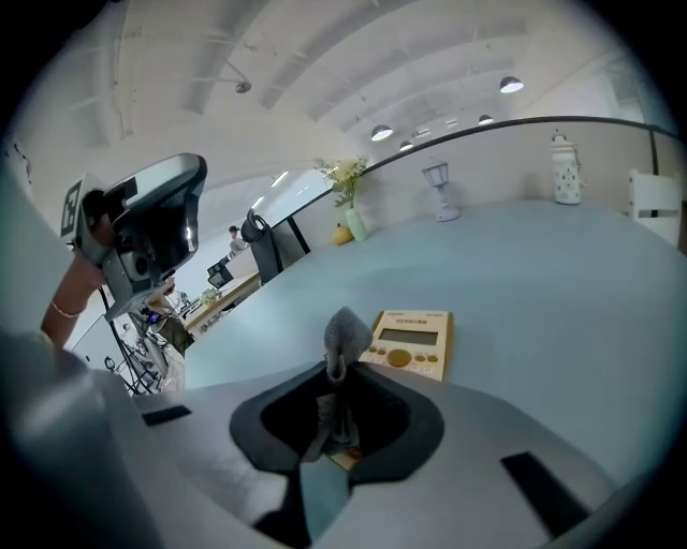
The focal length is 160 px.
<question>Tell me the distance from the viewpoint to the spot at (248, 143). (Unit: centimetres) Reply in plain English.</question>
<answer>The spot at (248, 143) sits 210.3 centimetres from the camera.</answer>
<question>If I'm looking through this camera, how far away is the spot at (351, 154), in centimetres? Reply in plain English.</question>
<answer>Along the camera's viewing axis, the spot at (351, 154) is 401.9 centimetres out.</answer>
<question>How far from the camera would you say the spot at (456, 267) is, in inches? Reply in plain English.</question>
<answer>In camera coordinates, the spot at (456, 267) has a depth of 8.8 inches.</answer>
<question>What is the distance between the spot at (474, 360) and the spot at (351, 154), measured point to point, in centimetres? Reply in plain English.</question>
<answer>The distance from the spot at (474, 360) to the spot at (351, 154) is 536.9 centimetres.</answer>
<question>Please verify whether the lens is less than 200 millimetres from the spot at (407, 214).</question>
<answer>no</answer>
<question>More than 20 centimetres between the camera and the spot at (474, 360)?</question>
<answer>no</answer>
